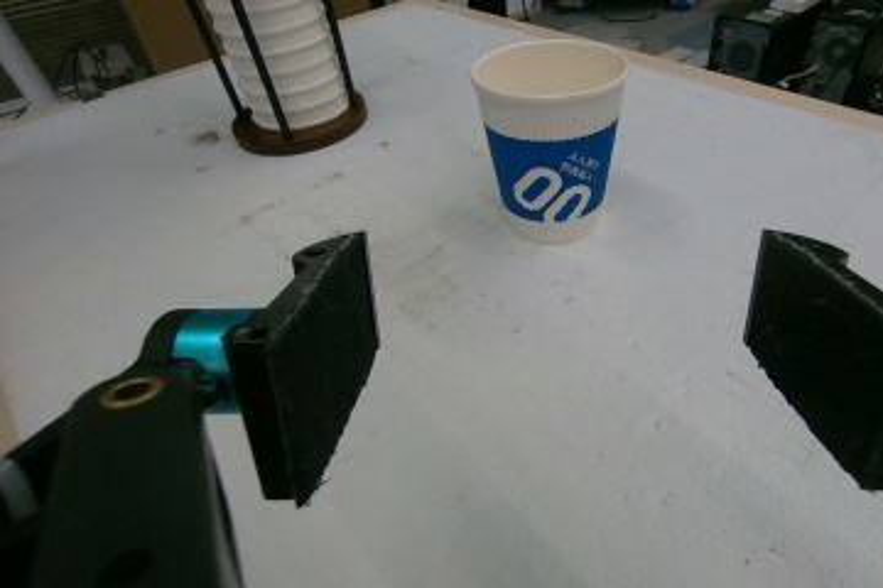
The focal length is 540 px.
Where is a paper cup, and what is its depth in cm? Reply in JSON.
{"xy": [550, 82], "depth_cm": 30.0}
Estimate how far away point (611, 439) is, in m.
0.215
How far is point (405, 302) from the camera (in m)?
0.280
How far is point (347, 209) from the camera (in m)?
0.348
